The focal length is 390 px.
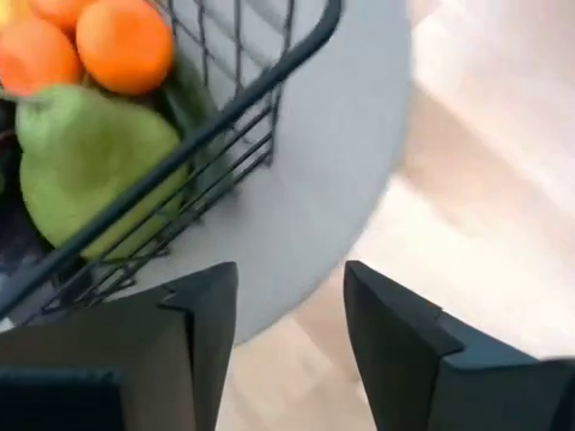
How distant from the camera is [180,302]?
0.069 meters

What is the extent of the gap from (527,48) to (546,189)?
8.2 cm

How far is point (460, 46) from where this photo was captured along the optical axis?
233mm

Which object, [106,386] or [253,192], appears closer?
[106,386]

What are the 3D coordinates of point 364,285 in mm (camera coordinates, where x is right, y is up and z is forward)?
(17, -16, 90)

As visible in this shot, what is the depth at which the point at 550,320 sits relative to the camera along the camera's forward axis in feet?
0.657

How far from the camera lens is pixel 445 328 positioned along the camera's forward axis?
0.071 metres

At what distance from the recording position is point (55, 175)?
156 mm

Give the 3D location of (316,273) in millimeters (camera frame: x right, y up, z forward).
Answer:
(15, -31, 212)

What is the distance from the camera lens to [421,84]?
0.229 meters

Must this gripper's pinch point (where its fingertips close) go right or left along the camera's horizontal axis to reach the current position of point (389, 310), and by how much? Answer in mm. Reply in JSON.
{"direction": "right", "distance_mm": 19}

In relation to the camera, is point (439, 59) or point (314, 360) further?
point (439, 59)

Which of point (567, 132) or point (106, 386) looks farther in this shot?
point (567, 132)

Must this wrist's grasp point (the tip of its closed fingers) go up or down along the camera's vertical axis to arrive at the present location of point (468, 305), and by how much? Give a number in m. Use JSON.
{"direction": "down", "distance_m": 0.027}

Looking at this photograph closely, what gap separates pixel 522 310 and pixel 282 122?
0.524 feet

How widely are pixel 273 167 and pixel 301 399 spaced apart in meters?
0.126

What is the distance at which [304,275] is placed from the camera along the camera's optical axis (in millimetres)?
213

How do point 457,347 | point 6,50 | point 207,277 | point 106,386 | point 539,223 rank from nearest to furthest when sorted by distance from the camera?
point 106,386, point 457,347, point 207,277, point 6,50, point 539,223

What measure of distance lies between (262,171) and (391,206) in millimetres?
74

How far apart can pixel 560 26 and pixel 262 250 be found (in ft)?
0.682

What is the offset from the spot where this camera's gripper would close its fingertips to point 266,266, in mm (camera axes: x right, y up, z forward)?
(-12, -9, 106)

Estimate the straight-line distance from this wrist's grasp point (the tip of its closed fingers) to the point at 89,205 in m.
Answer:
0.104

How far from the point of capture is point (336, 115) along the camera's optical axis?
230mm

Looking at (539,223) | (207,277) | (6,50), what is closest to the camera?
(207,277)

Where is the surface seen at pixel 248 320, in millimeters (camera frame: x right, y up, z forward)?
(-21, -57, 210)

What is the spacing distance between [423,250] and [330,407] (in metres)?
0.094

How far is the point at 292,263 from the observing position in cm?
21.4
